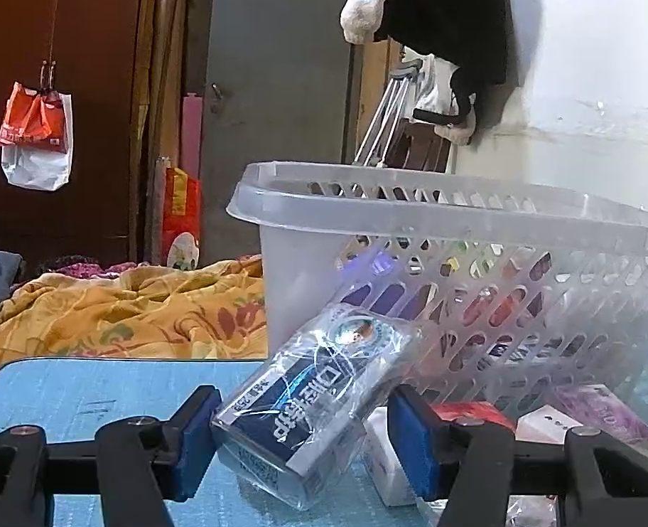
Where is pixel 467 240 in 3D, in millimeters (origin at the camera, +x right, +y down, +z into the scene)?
(66, -11, 237)

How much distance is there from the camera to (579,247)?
24.3 cm

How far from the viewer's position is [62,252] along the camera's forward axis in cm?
224.6

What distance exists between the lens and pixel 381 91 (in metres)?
2.54

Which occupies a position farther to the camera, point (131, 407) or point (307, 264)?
point (131, 407)

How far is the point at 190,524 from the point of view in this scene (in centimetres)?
20.0

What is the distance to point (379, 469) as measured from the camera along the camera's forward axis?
0.23m

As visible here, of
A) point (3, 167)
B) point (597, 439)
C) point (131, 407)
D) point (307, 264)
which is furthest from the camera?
point (3, 167)

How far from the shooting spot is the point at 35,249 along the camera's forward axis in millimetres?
2202

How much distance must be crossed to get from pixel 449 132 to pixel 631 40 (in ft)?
2.20

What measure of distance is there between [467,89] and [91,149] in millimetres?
1657

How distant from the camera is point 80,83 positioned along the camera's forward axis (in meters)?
2.09

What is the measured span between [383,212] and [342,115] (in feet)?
8.84

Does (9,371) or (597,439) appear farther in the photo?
(9,371)

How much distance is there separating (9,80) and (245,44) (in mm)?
1199

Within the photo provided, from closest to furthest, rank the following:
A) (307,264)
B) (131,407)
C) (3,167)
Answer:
(307,264) → (131,407) → (3,167)

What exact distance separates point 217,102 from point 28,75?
0.97m

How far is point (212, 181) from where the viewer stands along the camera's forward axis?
106.09 inches

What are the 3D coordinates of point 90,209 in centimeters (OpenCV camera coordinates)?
(-106.3, -25.2, 224.6)

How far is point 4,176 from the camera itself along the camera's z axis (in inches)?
82.06

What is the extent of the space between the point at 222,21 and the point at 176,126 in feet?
1.96

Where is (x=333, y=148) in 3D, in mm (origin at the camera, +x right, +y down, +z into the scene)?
(54, -627, 2843)

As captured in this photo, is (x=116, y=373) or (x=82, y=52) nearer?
(x=116, y=373)
